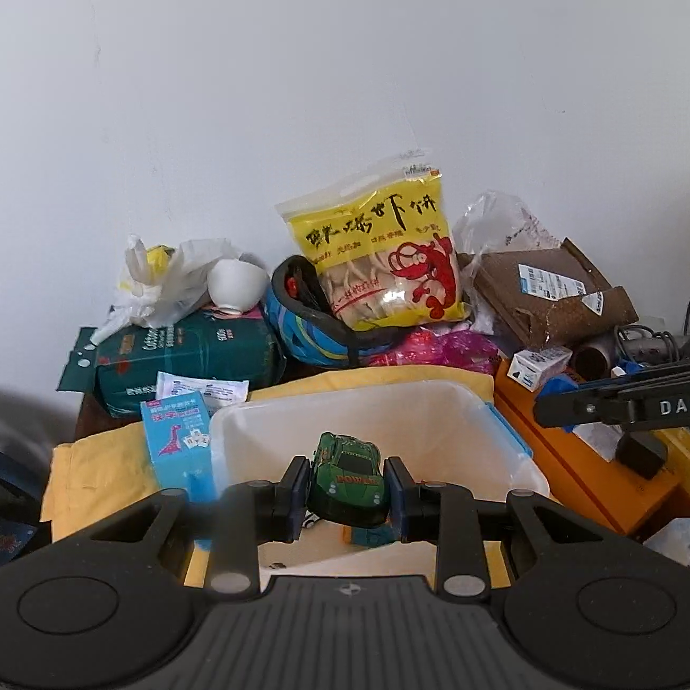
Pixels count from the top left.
For the white bowl at (234,284) to get to the green toy car, it must be dragged across the image to the right.
toward the green toy car, the camera-relative depth direction for the white plastic bin at (474,414): closer
The snack bag at (384,255) is the target; the vertical direction the white plastic bin at (474,414) needs to travel in the image is up.
Relative to the snack bag at (384,255), the white bowl at (234,284) is on the left in the image.
The side of the image the white bowl at (234,284) must move toward to reach the brown box at (548,298) is the right.
Compared with the snack bag at (384,255), the green toy car is, in distance from the camera, closer.
Compared with the green pack, the green toy car is, in distance from the camera, closer.
